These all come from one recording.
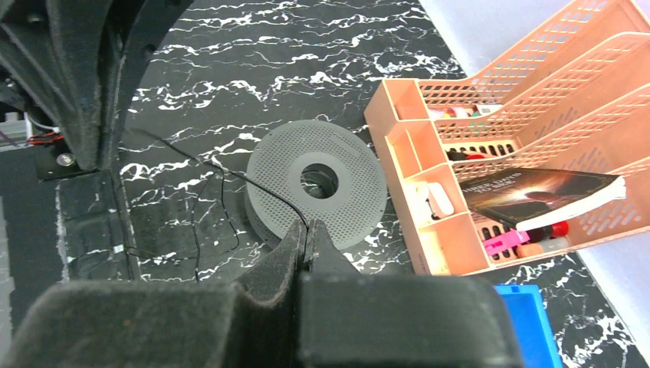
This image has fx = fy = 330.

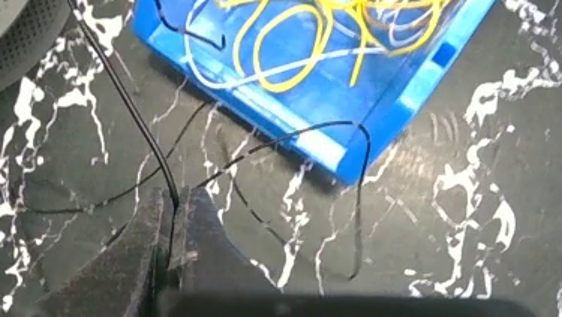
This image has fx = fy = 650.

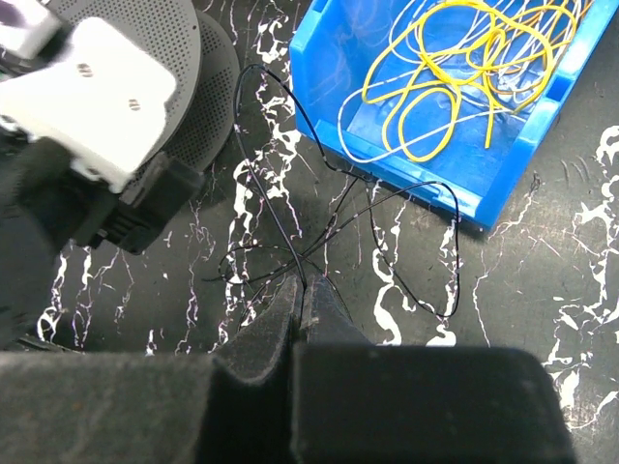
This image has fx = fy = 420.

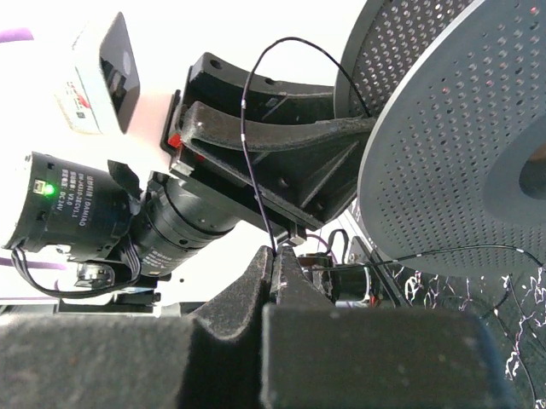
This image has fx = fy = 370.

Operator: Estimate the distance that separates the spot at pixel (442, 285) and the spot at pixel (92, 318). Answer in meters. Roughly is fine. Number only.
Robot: 0.44
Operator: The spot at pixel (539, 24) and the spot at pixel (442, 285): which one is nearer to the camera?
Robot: spot at pixel (539, 24)
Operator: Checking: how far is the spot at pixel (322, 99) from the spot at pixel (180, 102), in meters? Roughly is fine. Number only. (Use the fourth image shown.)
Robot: 0.08
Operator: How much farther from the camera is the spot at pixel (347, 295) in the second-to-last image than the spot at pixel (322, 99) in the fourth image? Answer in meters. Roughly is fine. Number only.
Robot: 0.13
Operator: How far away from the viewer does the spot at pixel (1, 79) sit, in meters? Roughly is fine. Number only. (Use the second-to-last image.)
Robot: 0.19
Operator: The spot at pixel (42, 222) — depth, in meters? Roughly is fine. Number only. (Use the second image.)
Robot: 0.40
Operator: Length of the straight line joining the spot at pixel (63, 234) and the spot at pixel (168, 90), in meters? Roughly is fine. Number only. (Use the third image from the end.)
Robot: 0.11
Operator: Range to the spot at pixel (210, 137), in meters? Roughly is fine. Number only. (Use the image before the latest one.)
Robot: 0.40
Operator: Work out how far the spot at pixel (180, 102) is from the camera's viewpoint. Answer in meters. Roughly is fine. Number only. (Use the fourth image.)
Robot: 0.20
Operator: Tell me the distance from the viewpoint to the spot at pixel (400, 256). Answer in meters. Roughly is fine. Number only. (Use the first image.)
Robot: 0.52
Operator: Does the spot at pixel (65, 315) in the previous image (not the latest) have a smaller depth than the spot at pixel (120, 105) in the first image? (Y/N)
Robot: N
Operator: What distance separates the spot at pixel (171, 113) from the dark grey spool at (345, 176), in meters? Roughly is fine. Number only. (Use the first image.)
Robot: 0.29
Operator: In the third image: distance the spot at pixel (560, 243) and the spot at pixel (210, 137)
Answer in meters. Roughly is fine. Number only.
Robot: 0.31
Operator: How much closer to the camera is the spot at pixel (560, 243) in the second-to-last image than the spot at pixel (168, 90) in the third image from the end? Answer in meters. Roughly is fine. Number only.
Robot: 0.13
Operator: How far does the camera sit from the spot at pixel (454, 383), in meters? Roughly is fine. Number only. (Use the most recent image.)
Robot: 0.03
